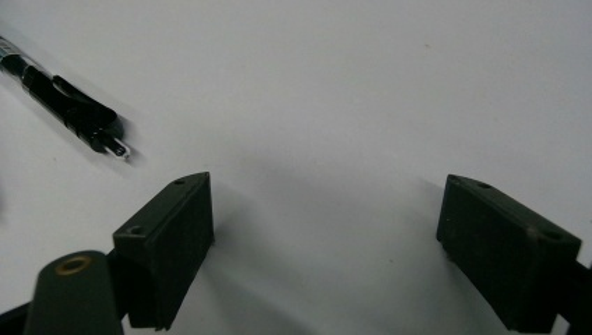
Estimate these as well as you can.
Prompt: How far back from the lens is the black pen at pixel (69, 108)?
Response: 0.117 meters

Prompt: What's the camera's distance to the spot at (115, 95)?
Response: 0.134 meters

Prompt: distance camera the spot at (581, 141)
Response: 0.120 meters

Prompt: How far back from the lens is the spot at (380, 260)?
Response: 0.098 meters

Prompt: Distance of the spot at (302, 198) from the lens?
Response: 0.109 meters

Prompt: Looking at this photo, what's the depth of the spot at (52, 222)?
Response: 0.105 meters

